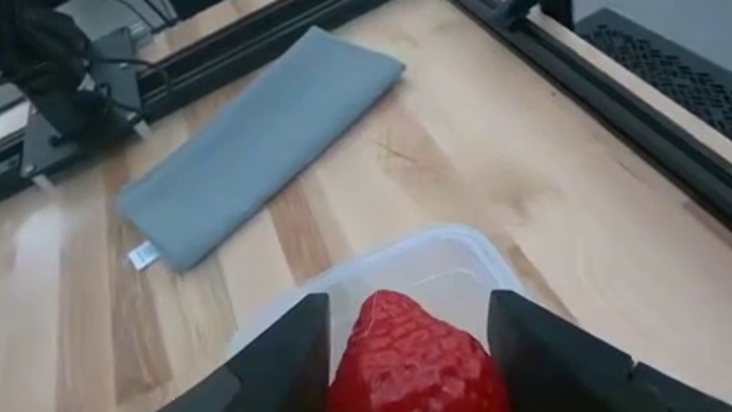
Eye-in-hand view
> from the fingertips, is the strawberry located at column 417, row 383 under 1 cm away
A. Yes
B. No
B
